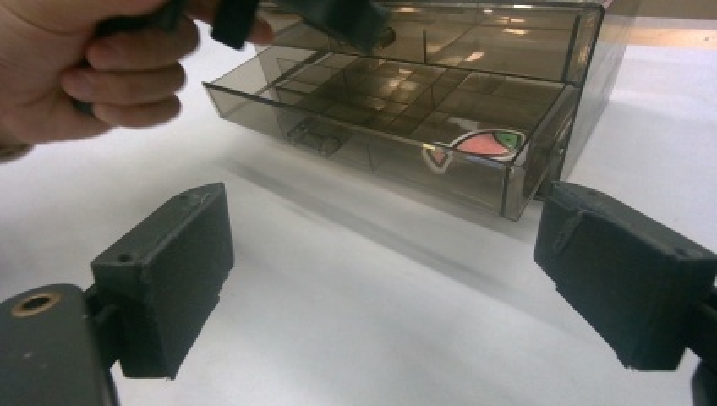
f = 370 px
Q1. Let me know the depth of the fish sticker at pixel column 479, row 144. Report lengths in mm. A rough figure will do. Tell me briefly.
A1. Roughly 194 millimetres.

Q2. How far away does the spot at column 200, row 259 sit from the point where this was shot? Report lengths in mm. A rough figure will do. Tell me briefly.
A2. Roughly 80 millimetres.

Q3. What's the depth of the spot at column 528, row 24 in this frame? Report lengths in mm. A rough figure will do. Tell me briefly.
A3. Around 162 millimetres.

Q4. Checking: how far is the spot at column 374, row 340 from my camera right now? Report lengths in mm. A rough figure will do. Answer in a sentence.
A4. It's 170 millimetres away.

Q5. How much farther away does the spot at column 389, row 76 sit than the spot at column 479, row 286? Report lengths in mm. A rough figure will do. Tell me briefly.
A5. Close to 48 millimetres.

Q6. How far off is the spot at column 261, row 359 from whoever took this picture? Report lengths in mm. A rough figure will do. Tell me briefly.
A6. Close to 171 millimetres.

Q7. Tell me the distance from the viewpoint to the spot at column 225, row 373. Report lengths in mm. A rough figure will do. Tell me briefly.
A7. Approximately 169 millimetres.

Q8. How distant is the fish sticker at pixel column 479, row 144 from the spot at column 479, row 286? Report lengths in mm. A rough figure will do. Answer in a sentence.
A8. It's about 73 millimetres.

